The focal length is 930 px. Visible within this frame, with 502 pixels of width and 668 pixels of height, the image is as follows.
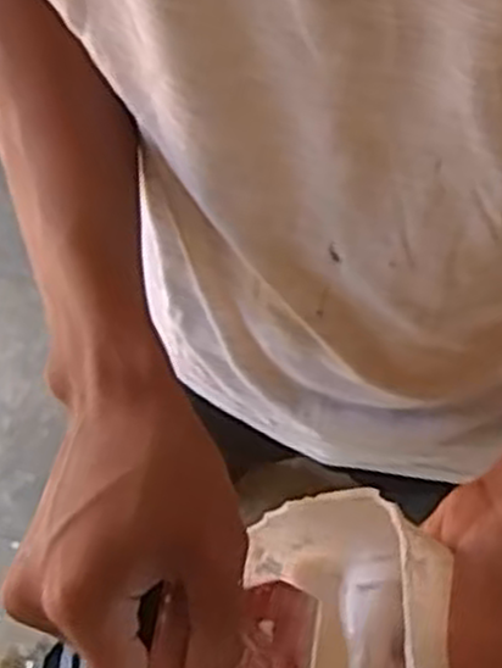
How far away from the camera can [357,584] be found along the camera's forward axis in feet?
1.443

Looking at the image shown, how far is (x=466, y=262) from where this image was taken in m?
0.360

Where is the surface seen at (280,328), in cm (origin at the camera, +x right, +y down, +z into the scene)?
(1.5, -0.3, 43.7)

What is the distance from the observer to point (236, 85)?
30.8 cm

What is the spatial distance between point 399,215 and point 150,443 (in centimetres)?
12.5

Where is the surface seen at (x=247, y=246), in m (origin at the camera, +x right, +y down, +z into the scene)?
(-0.001, -0.037, 0.389)

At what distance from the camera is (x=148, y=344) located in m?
0.368

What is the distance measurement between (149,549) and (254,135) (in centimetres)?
14.9

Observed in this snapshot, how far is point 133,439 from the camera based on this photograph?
347 millimetres

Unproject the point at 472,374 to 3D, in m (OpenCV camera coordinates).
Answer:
(0.103, 0.019, 0.424)

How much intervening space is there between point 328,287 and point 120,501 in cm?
12.8

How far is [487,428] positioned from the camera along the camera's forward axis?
45.2 centimetres

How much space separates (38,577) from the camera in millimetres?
332

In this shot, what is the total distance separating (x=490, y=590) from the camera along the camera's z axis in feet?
1.234

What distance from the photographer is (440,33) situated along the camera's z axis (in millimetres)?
261
